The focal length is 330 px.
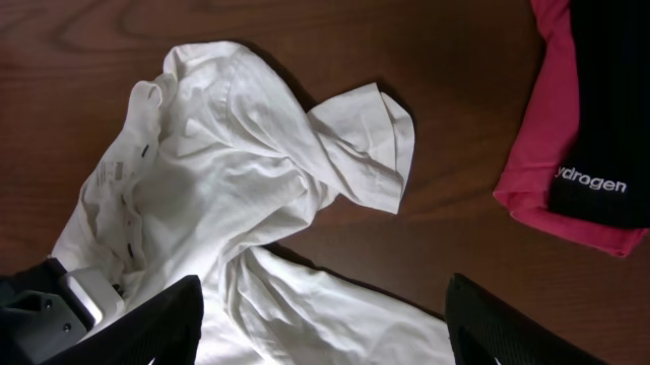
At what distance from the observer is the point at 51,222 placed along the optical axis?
0.371 m

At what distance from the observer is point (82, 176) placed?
14.41 inches

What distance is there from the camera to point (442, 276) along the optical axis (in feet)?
0.913

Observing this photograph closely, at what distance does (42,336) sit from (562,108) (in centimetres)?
40.2

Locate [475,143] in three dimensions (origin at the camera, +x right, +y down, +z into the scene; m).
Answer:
(0.131, -0.032, 0.281)

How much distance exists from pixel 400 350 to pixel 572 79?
10.16 inches

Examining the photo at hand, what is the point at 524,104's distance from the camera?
0.274m

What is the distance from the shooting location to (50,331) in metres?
0.213

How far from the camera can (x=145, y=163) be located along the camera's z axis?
32.9cm

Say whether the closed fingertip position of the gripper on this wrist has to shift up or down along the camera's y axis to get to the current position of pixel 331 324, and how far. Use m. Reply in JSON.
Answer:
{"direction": "down", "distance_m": 0.094}

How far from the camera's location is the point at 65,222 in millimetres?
366

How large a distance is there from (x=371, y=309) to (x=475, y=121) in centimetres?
18.7

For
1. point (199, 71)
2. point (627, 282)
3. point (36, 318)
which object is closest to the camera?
point (36, 318)

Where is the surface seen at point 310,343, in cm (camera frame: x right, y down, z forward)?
(-1.1, 14.7, 29.7)

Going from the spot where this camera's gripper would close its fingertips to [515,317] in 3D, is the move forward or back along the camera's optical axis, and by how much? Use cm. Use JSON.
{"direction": "back", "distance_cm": 2.6}

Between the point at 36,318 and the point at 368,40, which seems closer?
the point at 36,318

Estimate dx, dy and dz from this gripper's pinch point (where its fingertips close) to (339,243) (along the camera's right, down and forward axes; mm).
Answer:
(16, 22, 205)

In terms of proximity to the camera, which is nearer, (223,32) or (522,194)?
(522,194)

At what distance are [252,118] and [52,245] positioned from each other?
278 millimetres

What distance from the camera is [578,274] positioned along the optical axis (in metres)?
0.257

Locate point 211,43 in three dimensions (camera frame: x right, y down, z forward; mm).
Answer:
(-108, -135, 321)

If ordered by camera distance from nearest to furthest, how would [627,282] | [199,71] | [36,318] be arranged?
1. [36,318]
2. [627,282]
3. [199,71]

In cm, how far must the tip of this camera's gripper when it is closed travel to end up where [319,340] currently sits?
22.8

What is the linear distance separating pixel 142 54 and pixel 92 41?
72 millimetres

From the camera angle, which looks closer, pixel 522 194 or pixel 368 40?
pixel 522 194

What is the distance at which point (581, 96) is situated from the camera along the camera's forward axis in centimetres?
24.9

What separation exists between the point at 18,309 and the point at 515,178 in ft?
1.189
